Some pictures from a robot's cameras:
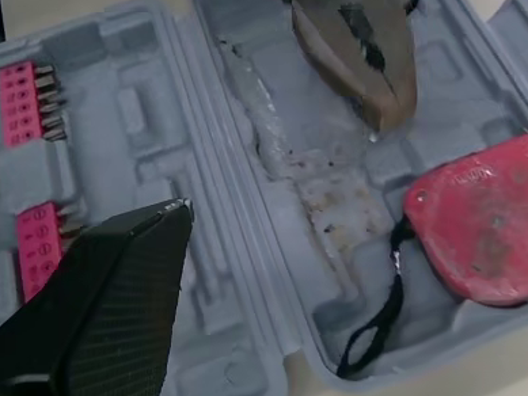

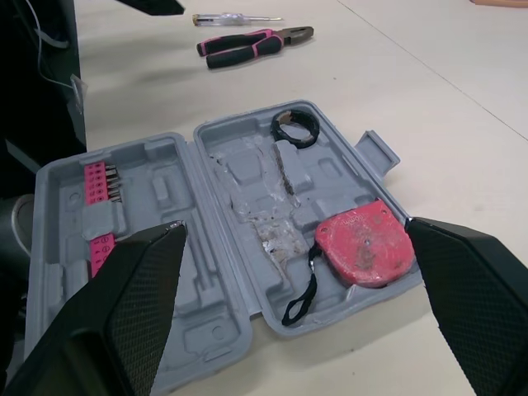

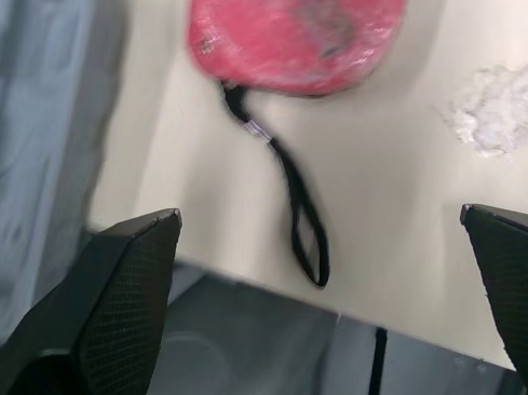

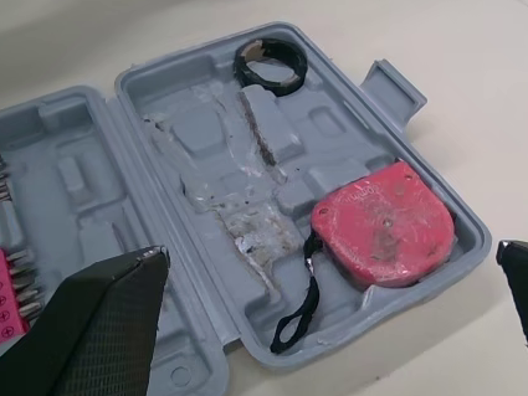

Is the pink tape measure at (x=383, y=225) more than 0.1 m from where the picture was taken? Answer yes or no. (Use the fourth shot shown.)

Yes

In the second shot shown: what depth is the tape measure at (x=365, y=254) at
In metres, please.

About 0.212 m

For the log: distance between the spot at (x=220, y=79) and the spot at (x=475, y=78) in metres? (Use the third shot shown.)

About 0.070 m

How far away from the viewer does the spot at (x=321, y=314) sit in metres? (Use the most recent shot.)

About 0.208 m

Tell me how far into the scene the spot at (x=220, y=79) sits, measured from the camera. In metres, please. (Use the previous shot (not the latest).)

About 0.122 m

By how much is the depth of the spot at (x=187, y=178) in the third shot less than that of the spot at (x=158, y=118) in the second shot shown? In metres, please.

0.202 m

